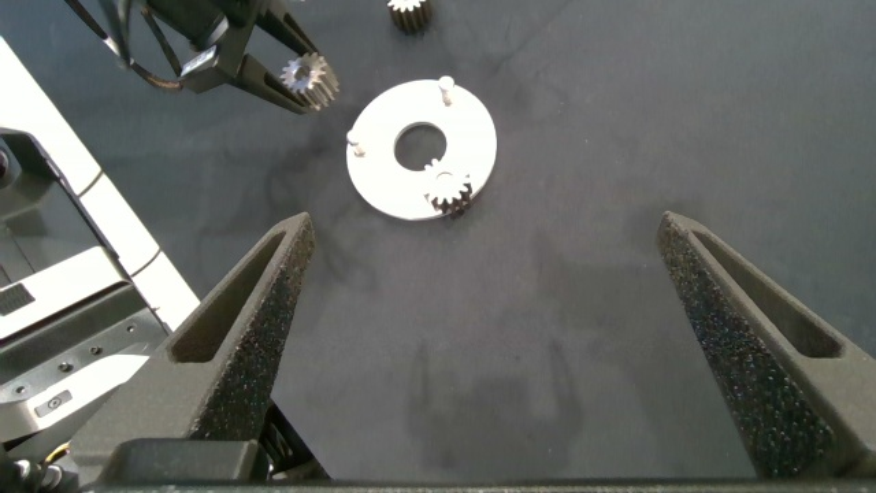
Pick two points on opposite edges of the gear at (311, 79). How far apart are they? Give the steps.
Real size ≈ 3.5 cm
Endpoints: (296, 95), (326, 65)
Size in the image = √((326 − 296)² + (95 − 65)²) = 42 px
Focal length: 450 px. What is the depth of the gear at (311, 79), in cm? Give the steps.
Distance = focal length × real size / size in the image = 450 × 3.5 / 42 = 37.5 cm
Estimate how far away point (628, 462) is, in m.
0.321
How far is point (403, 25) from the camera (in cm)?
43.7
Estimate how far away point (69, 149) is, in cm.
47.1
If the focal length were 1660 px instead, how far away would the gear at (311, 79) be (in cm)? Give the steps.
Distance = focal length × real size / size in the image = 1660 × 3.5 / 42 = 138.3 cm
